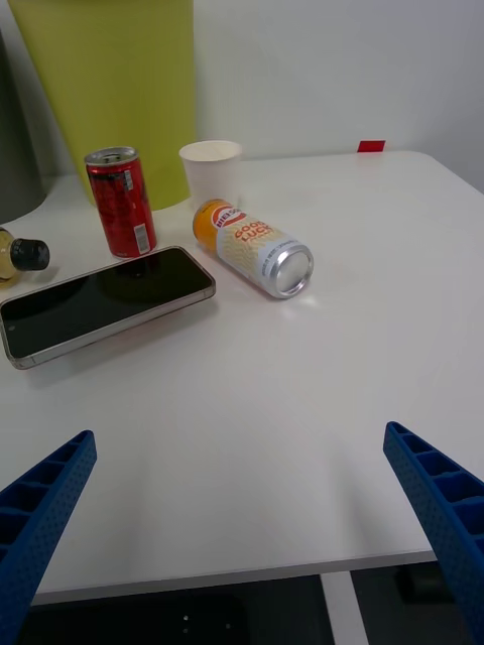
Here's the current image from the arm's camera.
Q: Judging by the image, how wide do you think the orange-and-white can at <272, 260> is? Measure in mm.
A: Just about 51 mm.
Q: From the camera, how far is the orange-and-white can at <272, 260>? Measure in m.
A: The depth is 0.334 m.
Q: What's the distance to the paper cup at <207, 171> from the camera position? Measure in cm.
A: Around 43.0 cm.
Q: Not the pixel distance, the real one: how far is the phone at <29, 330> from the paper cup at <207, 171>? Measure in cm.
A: Roughly 24.8 cm.
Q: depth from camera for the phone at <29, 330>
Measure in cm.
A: Approximately 29.9 cm.
